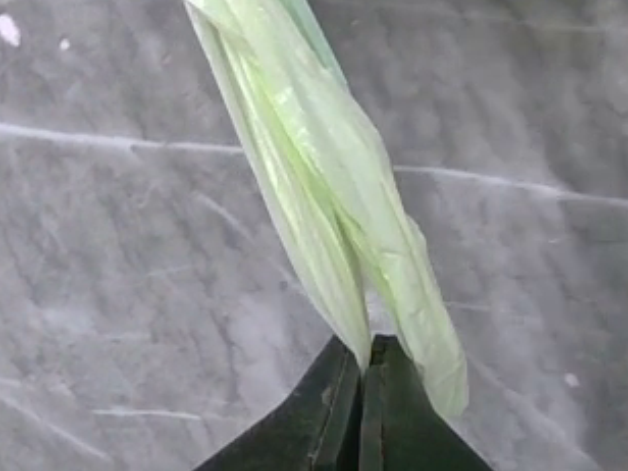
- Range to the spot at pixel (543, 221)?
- 8.6 inches.
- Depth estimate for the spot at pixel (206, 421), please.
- 9.9 inches.
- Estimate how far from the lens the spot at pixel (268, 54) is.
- 4.9 inches.
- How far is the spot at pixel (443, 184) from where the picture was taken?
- 8.8 inches.
